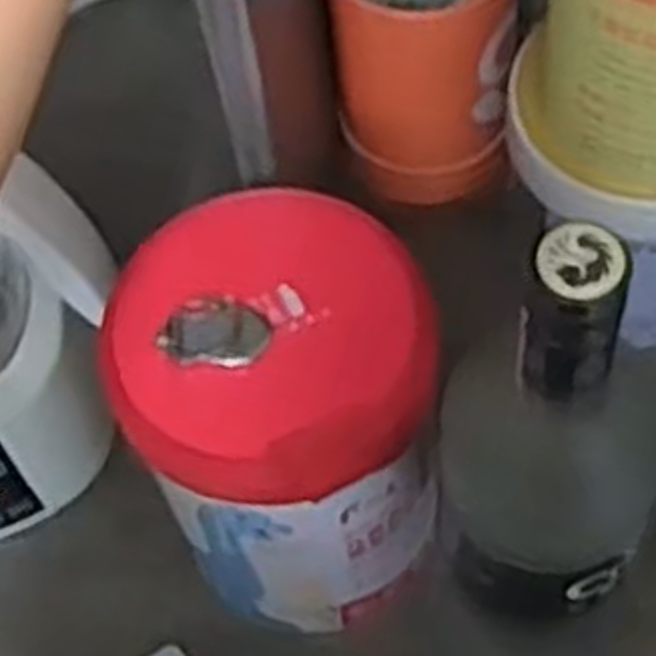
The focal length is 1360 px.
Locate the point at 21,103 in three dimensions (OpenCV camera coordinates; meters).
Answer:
(-0.069, -0.050, 0.314)

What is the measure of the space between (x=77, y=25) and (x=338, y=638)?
0.41 meters

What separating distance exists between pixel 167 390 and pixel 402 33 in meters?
0.26

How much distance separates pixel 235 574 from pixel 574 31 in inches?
11.07

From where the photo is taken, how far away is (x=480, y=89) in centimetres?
71.5

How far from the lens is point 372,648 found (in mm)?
646

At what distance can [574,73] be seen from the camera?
0.57m

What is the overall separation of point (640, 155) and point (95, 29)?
0.38 m

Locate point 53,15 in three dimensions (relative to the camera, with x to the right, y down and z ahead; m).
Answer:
(-0.060, -0.068, 0.307)

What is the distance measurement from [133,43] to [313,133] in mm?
167

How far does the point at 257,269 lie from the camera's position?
0.54 m

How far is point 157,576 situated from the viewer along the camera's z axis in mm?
673

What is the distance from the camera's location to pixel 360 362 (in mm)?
505

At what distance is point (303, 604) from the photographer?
0.62 meters

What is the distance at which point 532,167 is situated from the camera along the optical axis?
2.121ft

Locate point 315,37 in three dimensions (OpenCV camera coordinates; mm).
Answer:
(-6, -147, 703)

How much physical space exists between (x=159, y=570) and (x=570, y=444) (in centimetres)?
29.4

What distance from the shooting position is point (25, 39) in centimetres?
30.4
